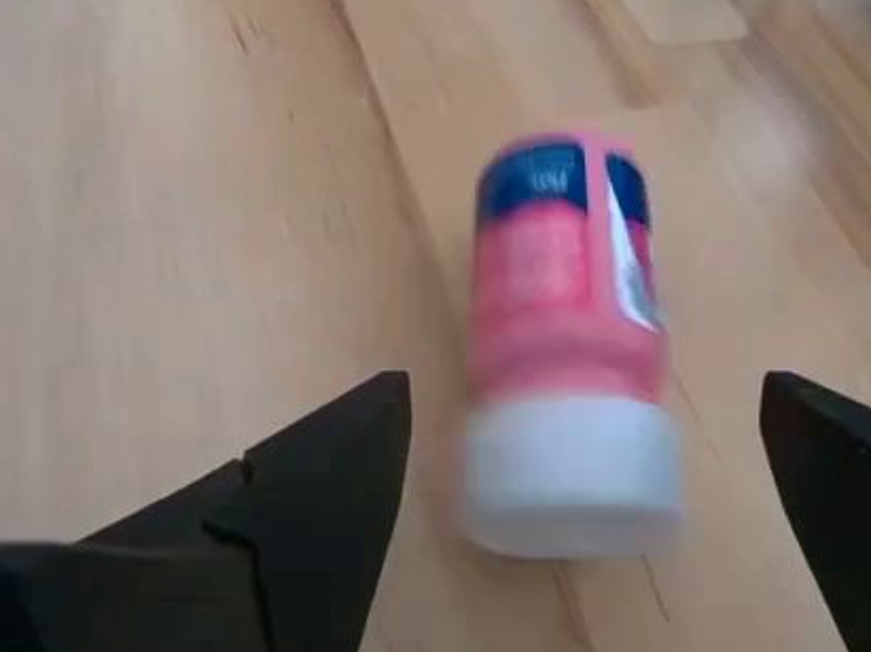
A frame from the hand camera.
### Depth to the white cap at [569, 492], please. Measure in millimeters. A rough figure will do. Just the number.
102

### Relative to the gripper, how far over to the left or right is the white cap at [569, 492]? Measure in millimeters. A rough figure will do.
5 to the left

